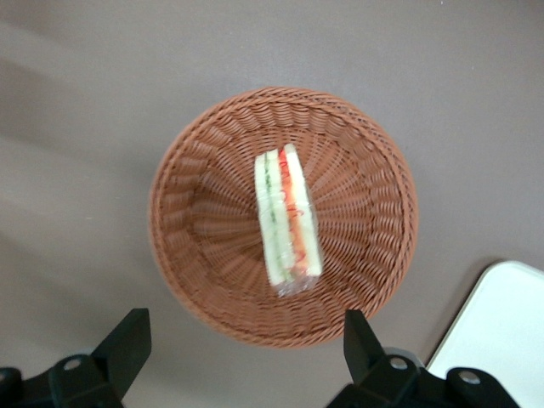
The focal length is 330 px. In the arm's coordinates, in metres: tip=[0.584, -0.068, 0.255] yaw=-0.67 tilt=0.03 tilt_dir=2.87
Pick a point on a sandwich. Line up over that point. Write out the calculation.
Sandwich: at (288, 223)
Where the gripper would land: (264, 236)
Offset right in the picture ≈ 0.022 m
Offset up in the picture ≈ 0.012 m
Picture right, in the arm's axes = (cos(yaw), sin(yaw)) = (cos(-0.67), sin(-0.67)) = (0.784, -0.621)
Picture up, in the arm's axes = (-sin(yaw), cos(yaw)) = (0.621, 0.784)
Move = offset right * picture right + offset up * picture up = 0.022 * (0.784, -0.621) + 0.012 * (0.621, 0.784) = (0.025, -0.004) m
Target = tip + move = (0.584, -0.068) + (0.025, -0.004) = (0.609, -0.072) m
Length of the move = sqrt(0.025^2 + (-0.004)^2) = 0.025 m
Already lined up (within 0.02 m)? 0.025 >= 0.02, so no
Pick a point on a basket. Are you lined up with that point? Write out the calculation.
Basket: at (188, 256)
Where the gripper would land: (264, 236)
Offset right in the picture ≈ -0.096 m
Offset up in the picture ≈ -0.044 m
Picture right, in the arm's axes = (cos(yaw), sin(yaw)) = (cos(-0.67), sin(-0.67)) = (0.784, -0.621)
Picture up, in the arm's axes = (-sin(yaw), cos(yaw)) = (0.621, 0.784)
Move = offset right * picture right + offset up * picture up = -0.096 * (0.784, -0.621) + (-0.044) * (0.621, 0.784) = (-0.103, 0.025) m
Target = tip + move = (0.584, -0.068) + (-0.103, 0.025) = (0.481, -0.043) m
Length of the move = sqrt((-0.103)^2 + 0.025^2) = 0.106 m
Lined up (within 0.02 m)? 0.106 >= 0.02, so no
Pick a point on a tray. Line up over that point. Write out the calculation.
Tray: at (501, 339)
Where the gripper would land: (264, 236)
Offset right in the picture ≈ 0.305 m
Offset up in the picture ≈ -0.169 m
Picture right, in the arm's axes = (cos(yaw), sin(yaw)) = (cos(-0.67), sin(-0.67)) = (0.784, -0.621)
Picture up, in the arm's axes = (-sin(yaw), cos(yaw)) = (0.621, 0.784)
Move = offset right * picture right + offset up * picture up = 0.305 * (0.784, -0.621) + (-0.169) * (0.621, 0.784) = (0.134, -0.322) m
Target = tip + move = (0.584, -0.068) + (0.134, -0.322) = (0.718, -0.390) m
Length of the move = sqrt(0.134^2 + (-0.322)^2) = 0.349 m
Already lined up (within 0.02 m)? 0.349 >= 0.02, so no
